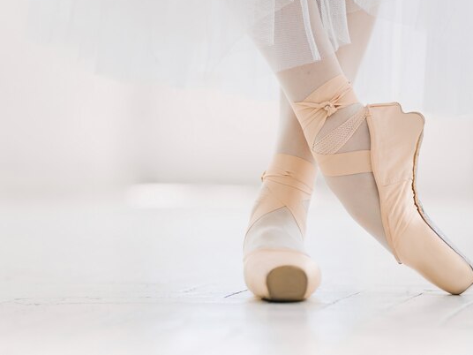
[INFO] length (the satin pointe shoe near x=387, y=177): 0.28 metres
